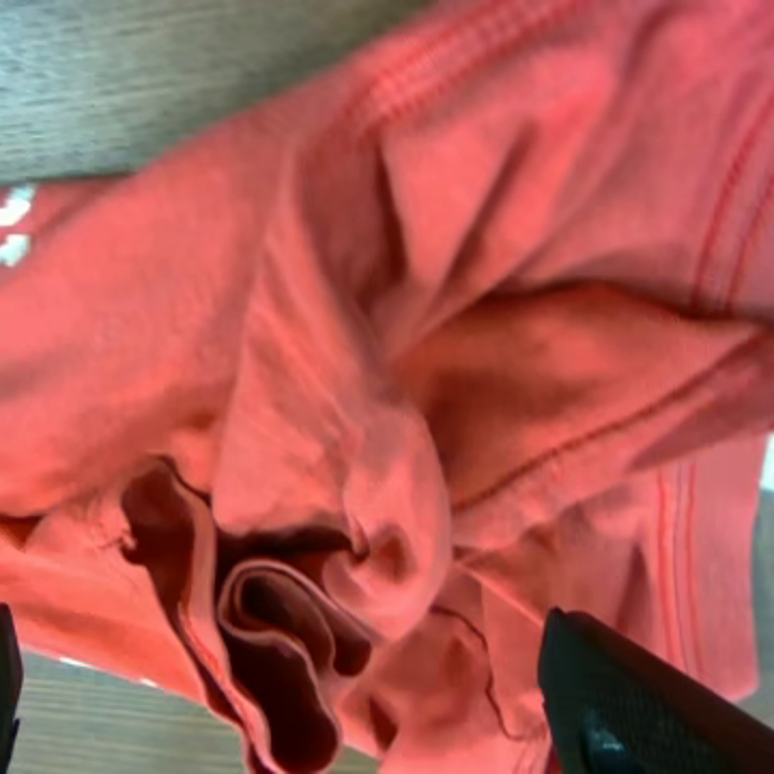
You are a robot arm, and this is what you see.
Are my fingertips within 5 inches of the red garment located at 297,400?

yes

